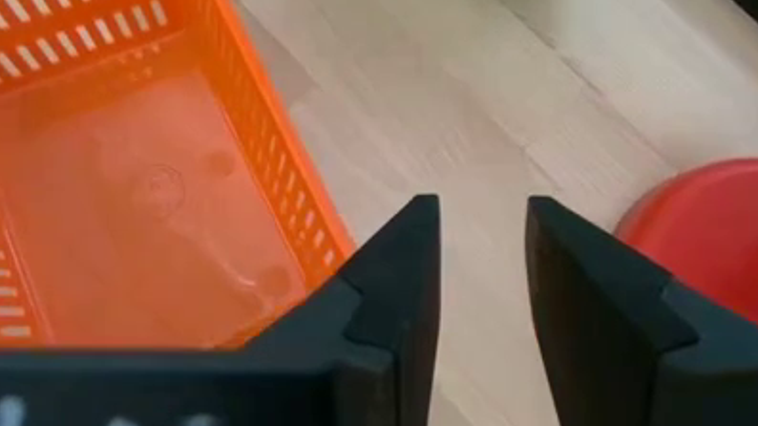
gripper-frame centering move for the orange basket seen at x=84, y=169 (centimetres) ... left by 14.2 and down by 4.1
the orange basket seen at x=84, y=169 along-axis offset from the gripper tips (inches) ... 4.7
